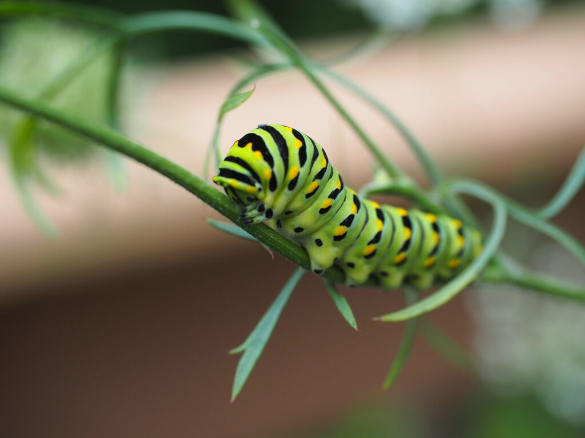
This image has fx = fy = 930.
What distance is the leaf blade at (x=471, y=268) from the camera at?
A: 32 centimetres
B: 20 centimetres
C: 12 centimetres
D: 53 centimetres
C
